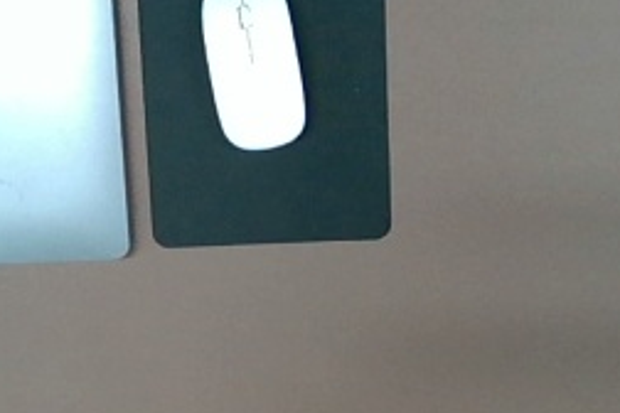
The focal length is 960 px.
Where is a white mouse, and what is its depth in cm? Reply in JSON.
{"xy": [249, 40], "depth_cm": 61.5}
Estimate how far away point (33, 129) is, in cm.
64.1
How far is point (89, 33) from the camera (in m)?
0.629
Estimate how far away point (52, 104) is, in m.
0.638
